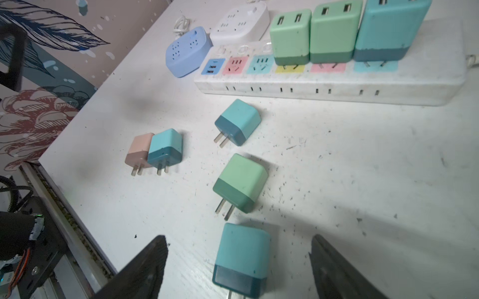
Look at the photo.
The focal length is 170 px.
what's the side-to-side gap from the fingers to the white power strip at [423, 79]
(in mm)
Right 158 mm
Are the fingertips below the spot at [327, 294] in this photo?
No
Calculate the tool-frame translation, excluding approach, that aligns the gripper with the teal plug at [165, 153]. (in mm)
Left 96 mm / down 21 mm
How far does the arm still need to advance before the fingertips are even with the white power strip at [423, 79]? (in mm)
~88 mm
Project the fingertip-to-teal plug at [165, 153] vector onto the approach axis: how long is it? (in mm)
~137 mm
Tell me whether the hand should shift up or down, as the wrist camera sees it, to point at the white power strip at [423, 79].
Up
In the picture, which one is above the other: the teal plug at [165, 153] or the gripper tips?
The teal plug at [165, 153]
